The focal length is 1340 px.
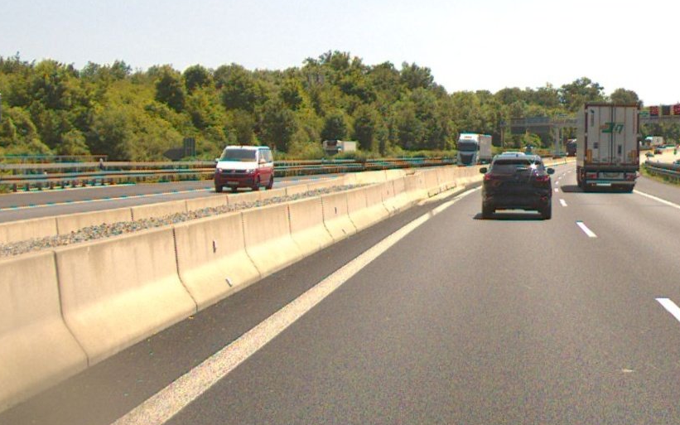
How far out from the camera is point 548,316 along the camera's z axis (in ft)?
43.2

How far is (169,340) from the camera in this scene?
37.8ft

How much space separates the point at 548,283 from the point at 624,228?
13.4 m

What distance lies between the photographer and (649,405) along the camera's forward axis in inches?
328

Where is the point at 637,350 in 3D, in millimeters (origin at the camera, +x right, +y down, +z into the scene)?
(2398, 1072, 10676)

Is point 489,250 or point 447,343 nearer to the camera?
point 447,343

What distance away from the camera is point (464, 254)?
69.8 ft

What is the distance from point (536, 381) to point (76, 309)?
349 centimetres

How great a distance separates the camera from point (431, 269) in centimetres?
1858

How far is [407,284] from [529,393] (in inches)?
298

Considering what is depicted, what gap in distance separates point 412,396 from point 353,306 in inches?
213

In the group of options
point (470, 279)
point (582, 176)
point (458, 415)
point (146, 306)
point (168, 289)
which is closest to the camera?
point (458, 415)

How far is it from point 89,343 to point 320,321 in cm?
288

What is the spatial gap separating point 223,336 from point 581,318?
3.55 metres

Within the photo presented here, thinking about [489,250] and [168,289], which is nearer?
[168,289]

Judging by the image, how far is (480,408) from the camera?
27.0 ft

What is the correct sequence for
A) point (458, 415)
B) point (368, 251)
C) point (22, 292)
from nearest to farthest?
point (458, 415) < point (22, 292) < point (368, 251)

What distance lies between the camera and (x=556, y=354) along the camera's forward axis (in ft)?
34.2

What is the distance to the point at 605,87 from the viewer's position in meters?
60.1

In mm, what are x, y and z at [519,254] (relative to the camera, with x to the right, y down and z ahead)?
(2853, 651, 21193)

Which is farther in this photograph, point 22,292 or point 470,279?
point 470,279

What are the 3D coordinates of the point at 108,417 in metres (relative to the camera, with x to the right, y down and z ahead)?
(-1.34, 1.14, 8.16)

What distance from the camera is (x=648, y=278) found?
17.1 meters
